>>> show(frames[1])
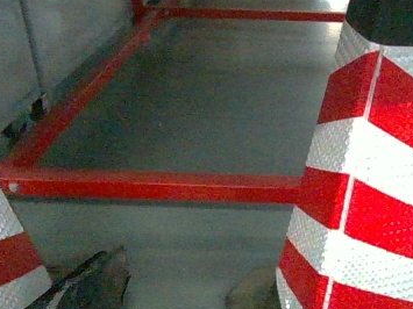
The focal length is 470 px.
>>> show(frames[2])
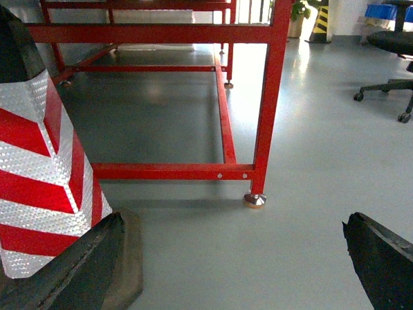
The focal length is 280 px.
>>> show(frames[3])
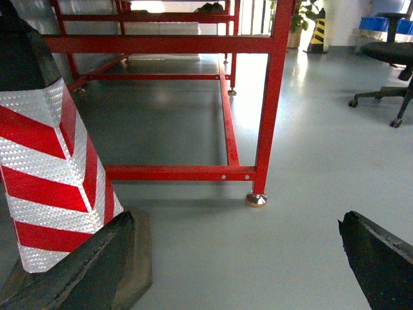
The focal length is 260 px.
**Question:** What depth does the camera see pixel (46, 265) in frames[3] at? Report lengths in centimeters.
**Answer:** 60 centimetres.

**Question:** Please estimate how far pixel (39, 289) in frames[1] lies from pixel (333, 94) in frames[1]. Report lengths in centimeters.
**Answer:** 46 centimetres.

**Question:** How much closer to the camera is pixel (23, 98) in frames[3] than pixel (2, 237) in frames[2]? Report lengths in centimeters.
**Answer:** 10 centimetres.

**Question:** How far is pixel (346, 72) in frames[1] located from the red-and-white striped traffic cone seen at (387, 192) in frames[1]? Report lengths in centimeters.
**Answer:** 13 centimetres.

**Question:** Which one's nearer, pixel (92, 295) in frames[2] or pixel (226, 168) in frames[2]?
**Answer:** Pixel (92, 295) in frames[2].

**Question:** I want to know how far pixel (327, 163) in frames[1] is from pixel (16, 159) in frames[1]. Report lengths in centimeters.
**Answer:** 69 centimetres.

